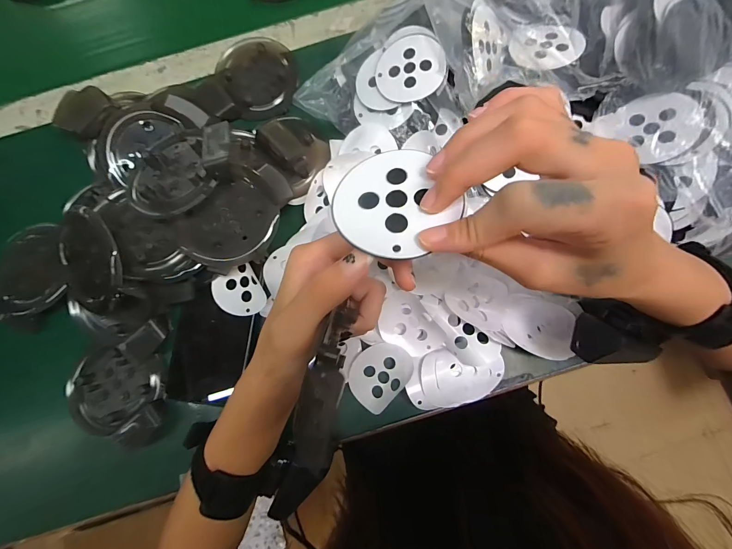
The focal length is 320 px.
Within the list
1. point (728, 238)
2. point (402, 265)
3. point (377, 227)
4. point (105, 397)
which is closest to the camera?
point (377, 227)

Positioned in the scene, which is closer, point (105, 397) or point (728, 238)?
point (728, 238)

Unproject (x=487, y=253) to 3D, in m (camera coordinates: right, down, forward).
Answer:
(0.057, -0.010, 0.151)

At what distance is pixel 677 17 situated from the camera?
26.1cm

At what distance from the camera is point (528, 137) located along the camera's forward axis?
0.381 ft

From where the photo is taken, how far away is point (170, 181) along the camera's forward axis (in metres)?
0.273

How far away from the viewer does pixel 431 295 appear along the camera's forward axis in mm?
282

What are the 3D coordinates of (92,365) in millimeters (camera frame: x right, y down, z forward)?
(-251, 84, 298)

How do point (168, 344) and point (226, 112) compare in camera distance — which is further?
point (226, 112)

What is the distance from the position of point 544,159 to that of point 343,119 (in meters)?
0.244

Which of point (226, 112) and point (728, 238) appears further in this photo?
point (226, 112)

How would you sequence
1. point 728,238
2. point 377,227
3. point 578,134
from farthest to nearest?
point 728,238 > point 377,227 > point 578,134

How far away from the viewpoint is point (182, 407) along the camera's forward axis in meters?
0.309

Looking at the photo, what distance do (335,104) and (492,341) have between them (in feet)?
0.885

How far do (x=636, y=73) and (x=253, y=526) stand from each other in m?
1.239

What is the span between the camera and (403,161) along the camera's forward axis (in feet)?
0.539

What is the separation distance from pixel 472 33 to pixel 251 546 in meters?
1.238

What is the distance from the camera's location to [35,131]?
1.140 ft

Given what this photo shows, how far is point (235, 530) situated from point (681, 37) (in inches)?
20.99

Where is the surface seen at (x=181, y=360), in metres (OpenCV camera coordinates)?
(-0.175, 0.081, 0.308)

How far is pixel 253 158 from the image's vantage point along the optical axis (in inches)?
12.06

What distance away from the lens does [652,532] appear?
1.335 ft

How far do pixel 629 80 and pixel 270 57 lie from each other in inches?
13.18
